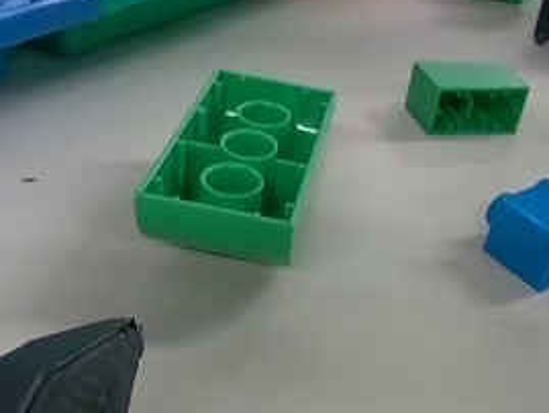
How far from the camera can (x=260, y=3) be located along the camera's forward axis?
13.01 inches

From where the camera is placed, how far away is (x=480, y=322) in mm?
179

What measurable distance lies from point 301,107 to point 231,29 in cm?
9.9

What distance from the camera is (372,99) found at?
0.886ft

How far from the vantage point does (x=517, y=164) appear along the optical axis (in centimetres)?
24.4

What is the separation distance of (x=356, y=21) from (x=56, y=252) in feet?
0.601

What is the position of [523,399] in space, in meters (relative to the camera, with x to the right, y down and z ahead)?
(0.051, 0.040, 0.158)

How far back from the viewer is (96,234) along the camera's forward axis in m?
0.191

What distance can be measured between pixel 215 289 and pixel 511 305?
0.228 ft

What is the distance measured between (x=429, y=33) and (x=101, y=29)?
129 millimetres

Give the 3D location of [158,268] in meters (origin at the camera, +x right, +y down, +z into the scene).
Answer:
(-0.026, 0.014, 0.184)

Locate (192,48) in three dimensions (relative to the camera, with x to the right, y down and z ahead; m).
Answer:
(-0.027, -0.054, 0.287)

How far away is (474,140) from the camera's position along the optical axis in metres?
0.254

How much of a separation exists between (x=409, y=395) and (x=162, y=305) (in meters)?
0.056

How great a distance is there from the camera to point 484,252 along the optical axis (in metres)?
0.202

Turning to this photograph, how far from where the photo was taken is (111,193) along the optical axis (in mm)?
206

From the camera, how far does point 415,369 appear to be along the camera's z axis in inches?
6.44
